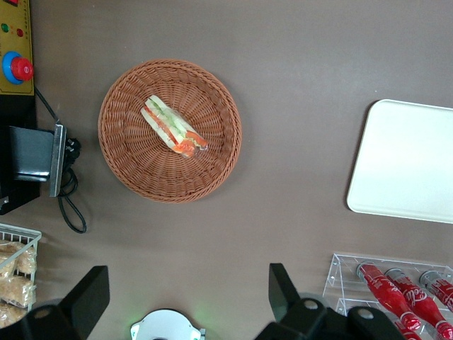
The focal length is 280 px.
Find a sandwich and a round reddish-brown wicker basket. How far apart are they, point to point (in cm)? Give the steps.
Sandwich: at (173, 126), depth ≈ 49.8 cm
Round reddish-brown wicker basket: at (120, 163), depth ≈ 58.6 cm
Difference in the image plane ≈ 14.6 cm
Depth difference = 58.6 − 49.8 = 8.8 cm
Straight-line distance = √(difference in the image plane² + depth difference²) = √(14.6² + 8.8²) = 17.0 cm
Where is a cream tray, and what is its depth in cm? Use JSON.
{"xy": [410, 163], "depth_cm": 63.2}
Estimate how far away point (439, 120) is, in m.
0.608
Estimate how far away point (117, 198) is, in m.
0.650
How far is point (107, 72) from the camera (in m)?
0.577
